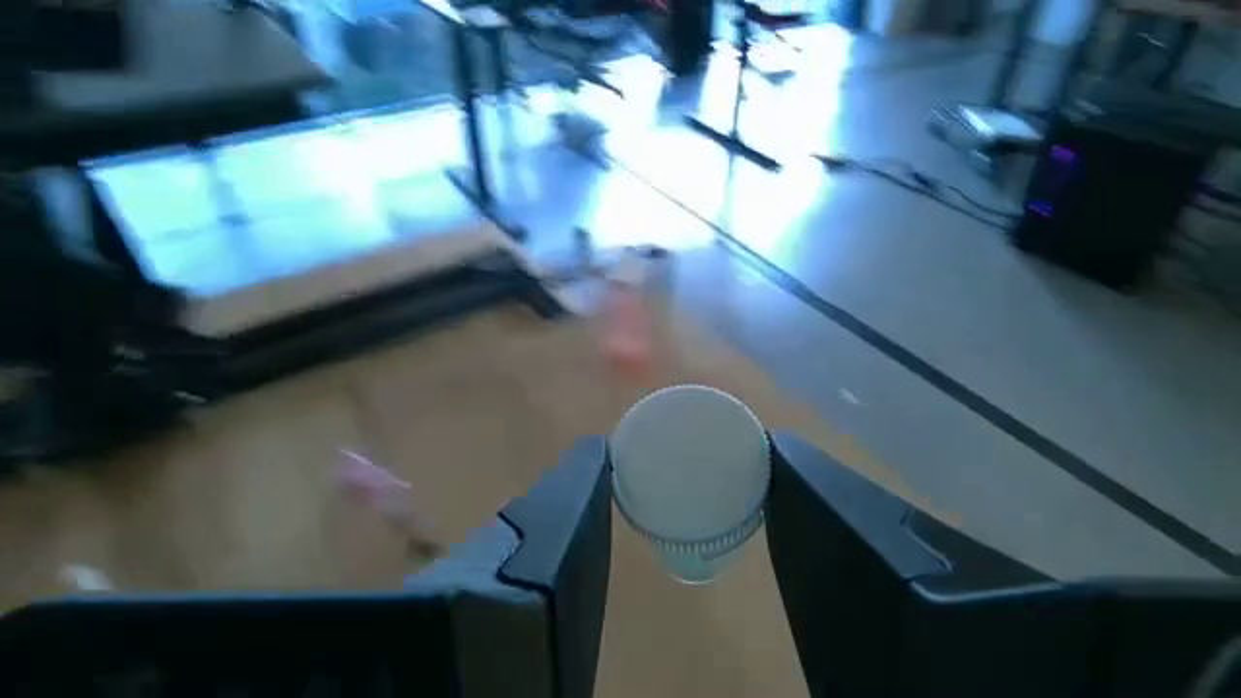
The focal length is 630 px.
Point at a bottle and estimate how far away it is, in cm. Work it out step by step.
Location: (687, 477)
Edge pixels: (637, 401), (748, 538)
Apparent span = sqrt((748 - 637)**2 + (538 - 401)**2) = 176 px
Real span ~ 2.7 cm
Depth = focal length * real span / apparent span = 630 * 2.7 / 176 = 9.7 cm
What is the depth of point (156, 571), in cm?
41.3
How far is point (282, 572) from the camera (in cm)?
41.4
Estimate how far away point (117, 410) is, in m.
0.494
